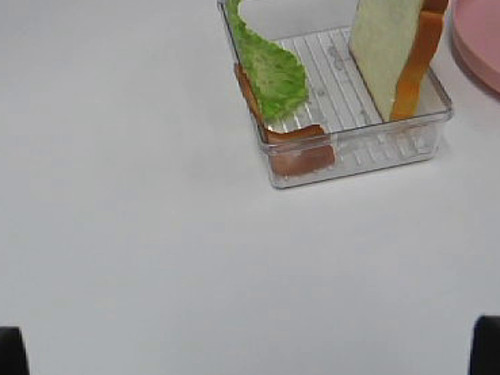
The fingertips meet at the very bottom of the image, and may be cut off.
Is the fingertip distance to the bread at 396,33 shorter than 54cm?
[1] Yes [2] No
1
